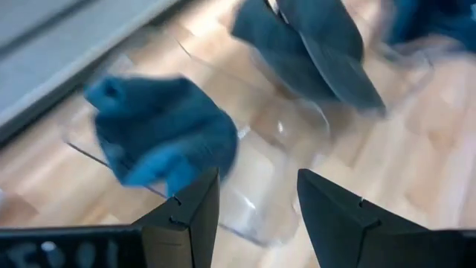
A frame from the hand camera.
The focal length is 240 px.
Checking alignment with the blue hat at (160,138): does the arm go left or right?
Left

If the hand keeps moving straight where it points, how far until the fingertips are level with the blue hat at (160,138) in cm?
Around 14.4 cm

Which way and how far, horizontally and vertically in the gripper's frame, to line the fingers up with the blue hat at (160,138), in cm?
Left by 9.6 cm, then down by 3.5 cm

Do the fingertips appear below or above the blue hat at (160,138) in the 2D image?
Below

